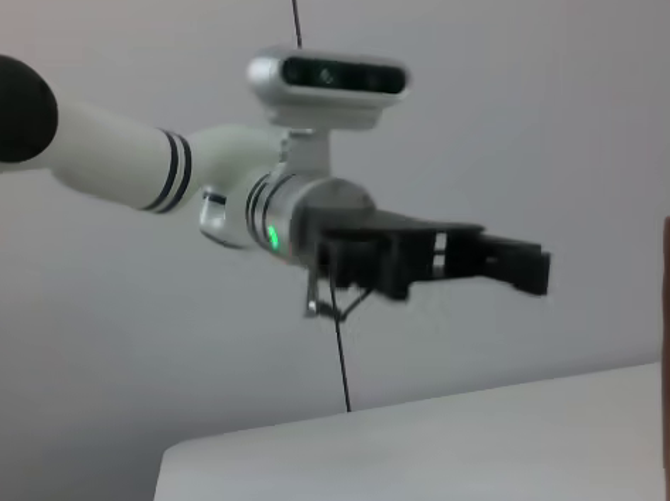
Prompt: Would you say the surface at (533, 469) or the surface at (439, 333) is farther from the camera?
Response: surface at (439, 333)

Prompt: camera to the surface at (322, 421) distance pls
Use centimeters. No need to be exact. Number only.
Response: 85

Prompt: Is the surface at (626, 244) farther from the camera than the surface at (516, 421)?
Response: Yes

